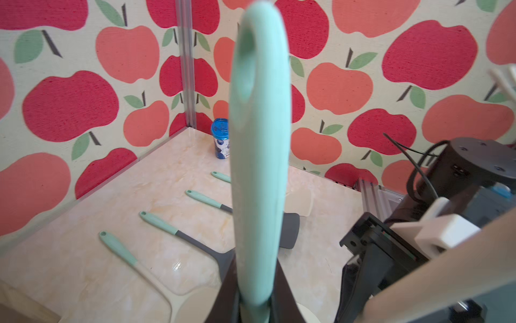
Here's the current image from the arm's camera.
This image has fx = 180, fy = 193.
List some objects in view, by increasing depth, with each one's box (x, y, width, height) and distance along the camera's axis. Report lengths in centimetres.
dark gray spatula: [139, 211, 96, 70], 38.4 cm
blue plastic cup: [211, 118, 19, 41], 59.2 cm

